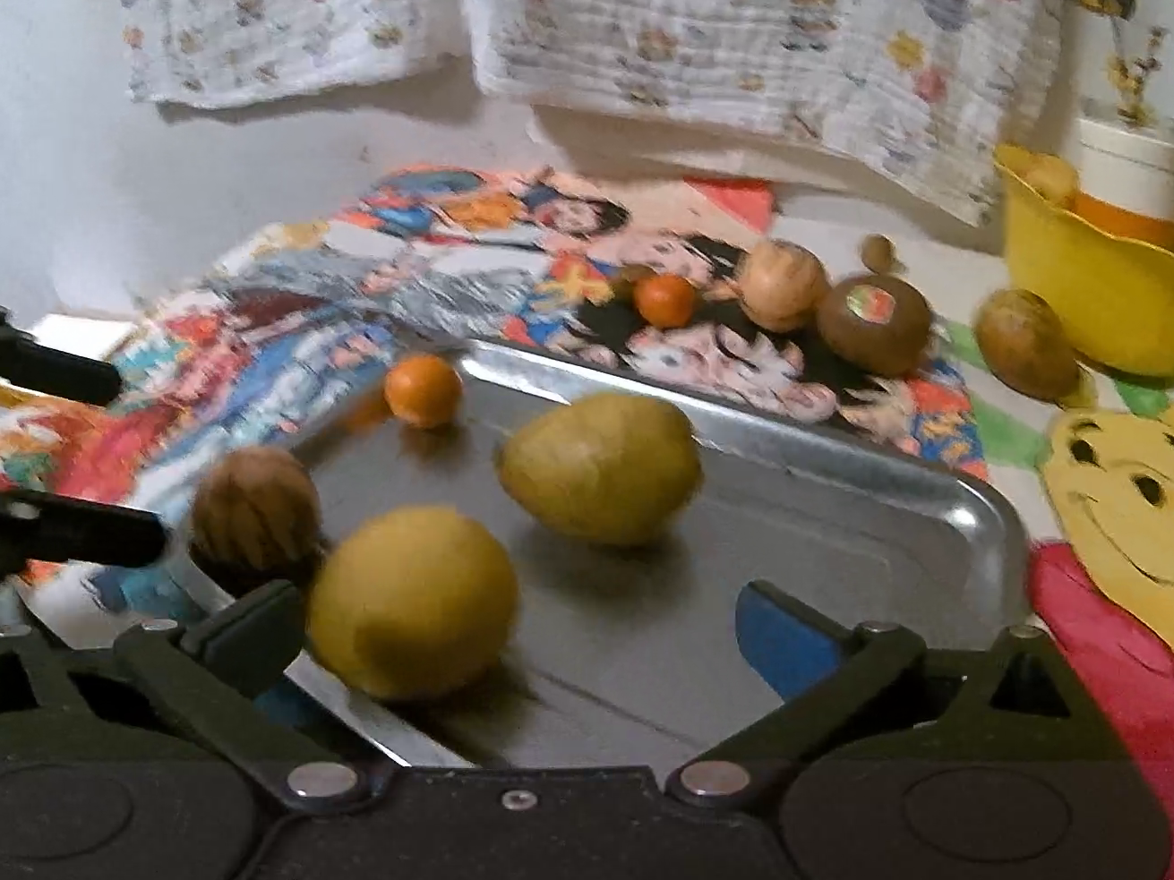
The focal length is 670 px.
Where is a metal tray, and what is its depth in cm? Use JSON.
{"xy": [624, 662], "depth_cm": 20.7}
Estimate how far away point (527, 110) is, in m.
0.561
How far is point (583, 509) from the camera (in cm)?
22.1
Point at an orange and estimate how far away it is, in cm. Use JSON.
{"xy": [420, 388], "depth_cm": 31.0}
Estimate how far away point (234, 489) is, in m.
0.227
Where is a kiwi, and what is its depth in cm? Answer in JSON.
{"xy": [872, 320], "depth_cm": 30.6}
